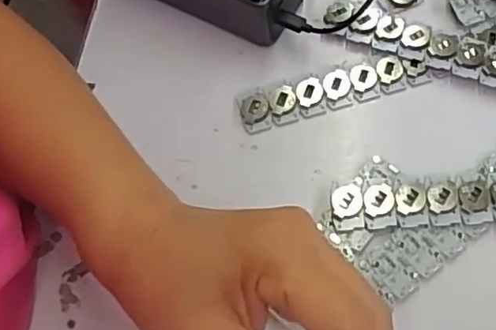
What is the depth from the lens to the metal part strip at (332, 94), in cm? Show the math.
Edges: (238, 115), (426, 63)
Real size across the view ~ 12.5 cm
Size in the image = sqrt((426 - 238)**2 + (115 - 63)**2) = 195 px
Focal length ~ 580 px
Depth = focal length * real size / size in the image = 580 * 12.5 / 195 = 37.2 cm
